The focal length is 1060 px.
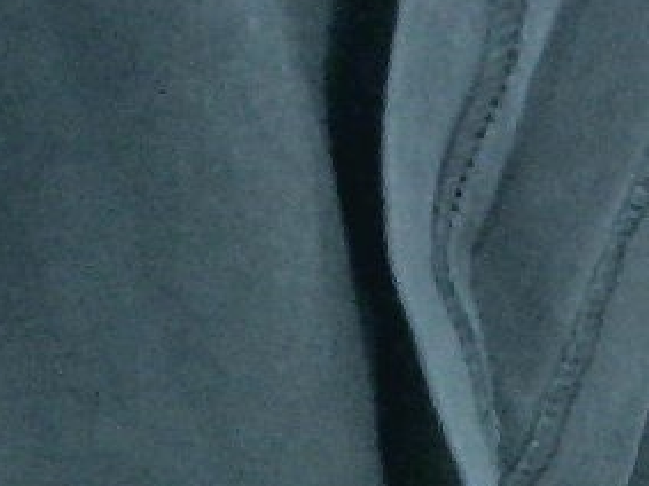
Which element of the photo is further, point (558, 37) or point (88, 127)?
point (558, 37)

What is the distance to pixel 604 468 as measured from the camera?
180 millimetres

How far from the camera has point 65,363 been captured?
14.6cm

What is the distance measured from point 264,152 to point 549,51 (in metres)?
0.05

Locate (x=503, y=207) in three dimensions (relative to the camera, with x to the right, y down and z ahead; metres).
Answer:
(0.028, -0.006, 0.165)

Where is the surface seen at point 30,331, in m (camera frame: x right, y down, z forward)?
(-0.038, 0.011, 0.144)

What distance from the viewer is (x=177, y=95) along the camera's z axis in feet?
0.44

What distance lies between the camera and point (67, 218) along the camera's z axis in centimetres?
14.1

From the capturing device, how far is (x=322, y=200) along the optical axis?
0.15 m

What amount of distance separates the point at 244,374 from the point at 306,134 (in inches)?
1.35

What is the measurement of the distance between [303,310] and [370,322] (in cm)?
1.4

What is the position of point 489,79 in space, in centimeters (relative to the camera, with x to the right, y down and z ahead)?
(2.4, -2.4, 15.3)

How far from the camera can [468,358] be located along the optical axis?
0.16 metres

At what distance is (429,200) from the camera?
6.09 inches

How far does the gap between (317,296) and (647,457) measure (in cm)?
7.4

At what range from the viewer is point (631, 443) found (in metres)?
0.18

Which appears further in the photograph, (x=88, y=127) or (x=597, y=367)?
(x=597, y=367)

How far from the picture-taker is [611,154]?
0.17 m

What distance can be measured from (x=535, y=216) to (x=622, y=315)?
25 mm

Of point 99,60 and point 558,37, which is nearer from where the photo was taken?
point 99,60

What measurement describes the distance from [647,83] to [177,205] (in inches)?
3.04
